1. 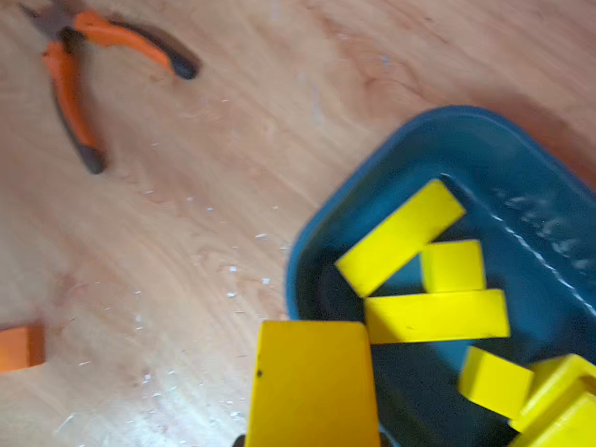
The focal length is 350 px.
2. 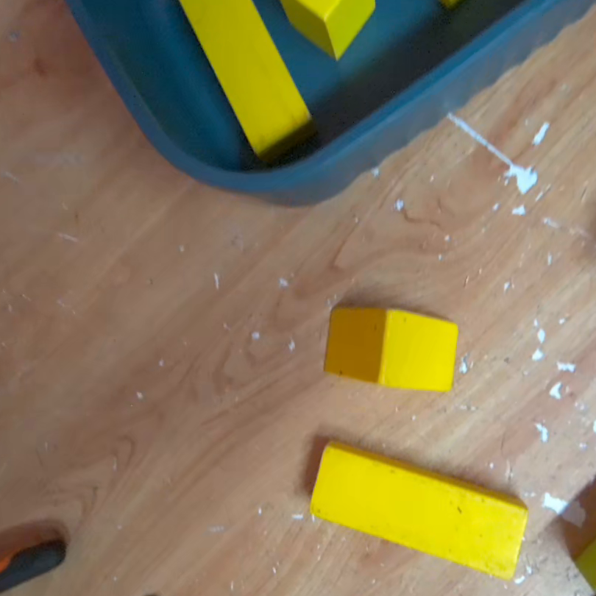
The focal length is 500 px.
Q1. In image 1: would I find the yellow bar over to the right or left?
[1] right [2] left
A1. [1]

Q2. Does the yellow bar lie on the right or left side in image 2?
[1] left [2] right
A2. [2]

